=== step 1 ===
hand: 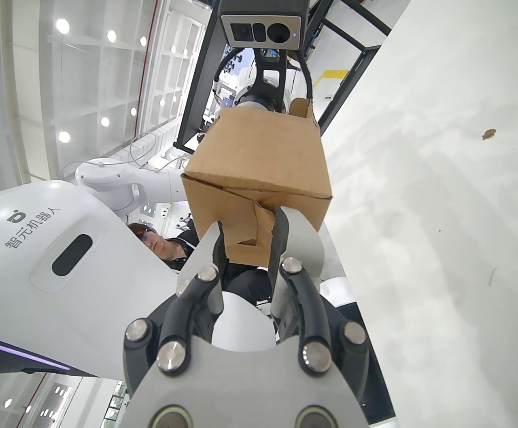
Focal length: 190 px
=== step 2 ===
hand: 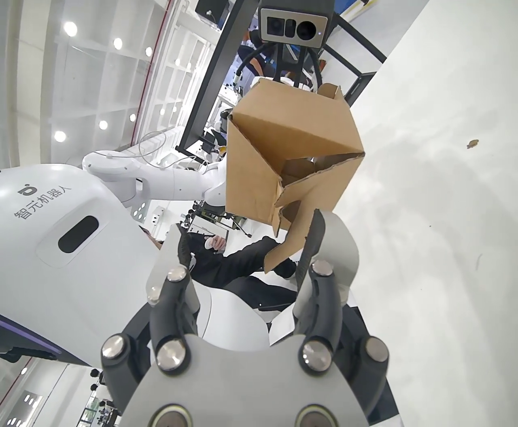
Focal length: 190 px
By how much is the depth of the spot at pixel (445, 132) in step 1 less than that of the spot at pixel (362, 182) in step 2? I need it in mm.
143 mm

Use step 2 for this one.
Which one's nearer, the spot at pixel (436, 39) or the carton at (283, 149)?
the carton at (283, 149)

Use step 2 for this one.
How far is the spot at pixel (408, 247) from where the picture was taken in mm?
245 mm

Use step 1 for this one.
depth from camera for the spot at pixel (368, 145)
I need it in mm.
369 mm

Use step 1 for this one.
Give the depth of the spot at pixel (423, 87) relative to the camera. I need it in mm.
286 mm

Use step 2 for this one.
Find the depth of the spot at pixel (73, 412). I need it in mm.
2462 mm

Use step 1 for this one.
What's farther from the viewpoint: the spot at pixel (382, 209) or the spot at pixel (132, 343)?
the spot at pixel (382, 209)

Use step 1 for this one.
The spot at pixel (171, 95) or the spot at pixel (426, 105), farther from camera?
the spot at pixel (171, 95)

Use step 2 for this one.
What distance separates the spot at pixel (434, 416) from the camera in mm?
149 mm

